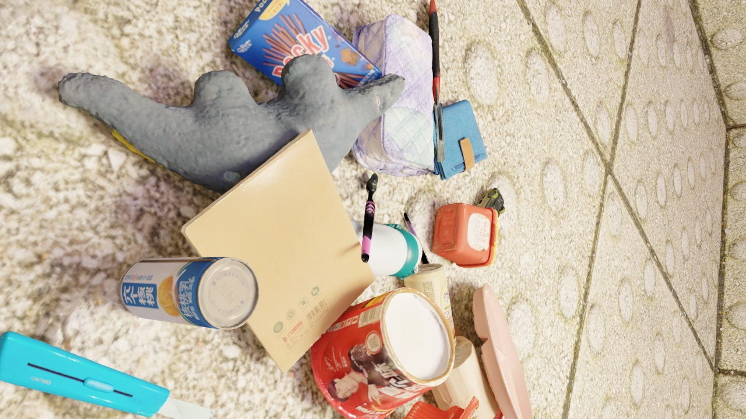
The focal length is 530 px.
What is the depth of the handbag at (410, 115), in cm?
70.1
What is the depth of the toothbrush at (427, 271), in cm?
77.8
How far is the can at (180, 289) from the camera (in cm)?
43.2
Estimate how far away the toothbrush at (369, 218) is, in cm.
62.4
